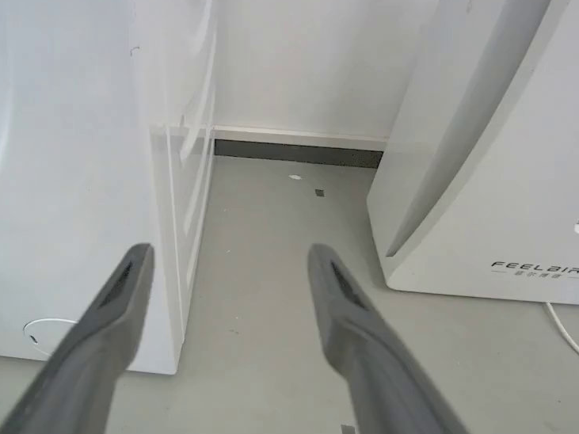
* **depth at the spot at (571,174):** 18.4 inches
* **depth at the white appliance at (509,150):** 17.5 inches
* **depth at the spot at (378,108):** 32.1 inches
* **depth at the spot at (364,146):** 33.9 inches
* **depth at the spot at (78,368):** 2.6 inches
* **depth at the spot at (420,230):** 21.9 inches
